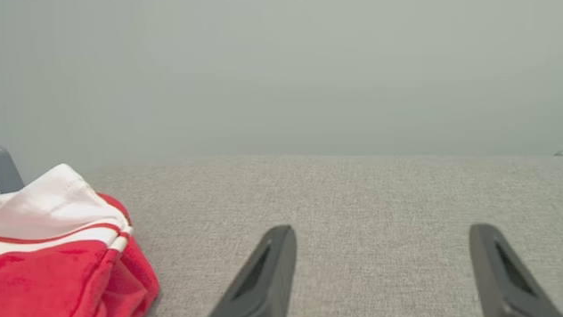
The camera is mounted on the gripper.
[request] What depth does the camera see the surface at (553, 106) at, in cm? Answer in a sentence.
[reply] The surface at (553, 106) lies at roughly 62 centimetres from the camera.
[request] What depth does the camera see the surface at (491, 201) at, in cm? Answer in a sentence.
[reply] The surface at (491, 201) lies at roughly 31 centimetres from the camera.
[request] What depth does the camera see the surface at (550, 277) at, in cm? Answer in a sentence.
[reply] The surface at (550, 277) lies at roughly 23 centimetres from the camera.
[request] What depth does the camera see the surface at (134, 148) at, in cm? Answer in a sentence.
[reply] The surface at (134, 148) lies at roughly 79 centimetres from the camera.
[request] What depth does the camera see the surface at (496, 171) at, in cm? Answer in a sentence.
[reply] The surface at (496, 171) lies at roughly 36 centimetres from the camera.
